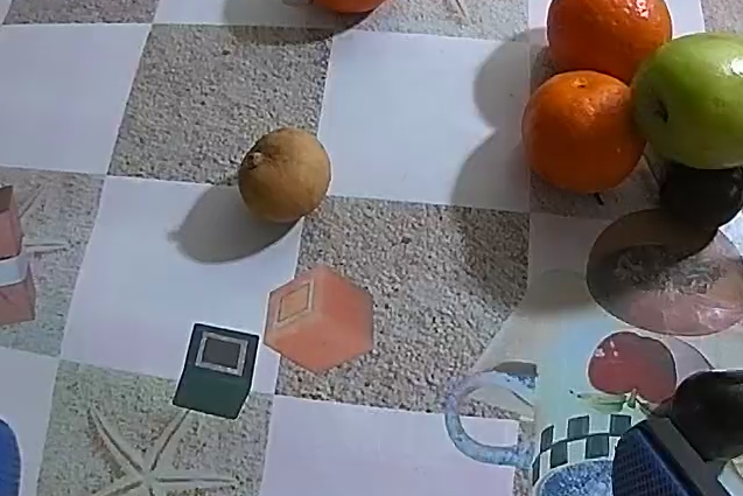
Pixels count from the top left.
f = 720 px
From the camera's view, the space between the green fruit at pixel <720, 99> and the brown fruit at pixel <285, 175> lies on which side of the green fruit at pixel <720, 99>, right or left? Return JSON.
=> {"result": "left"}
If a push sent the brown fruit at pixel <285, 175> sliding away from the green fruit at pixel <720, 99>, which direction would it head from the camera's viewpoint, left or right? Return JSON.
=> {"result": "left"}
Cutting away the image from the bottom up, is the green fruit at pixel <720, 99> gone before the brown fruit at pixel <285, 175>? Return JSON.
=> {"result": "no"}
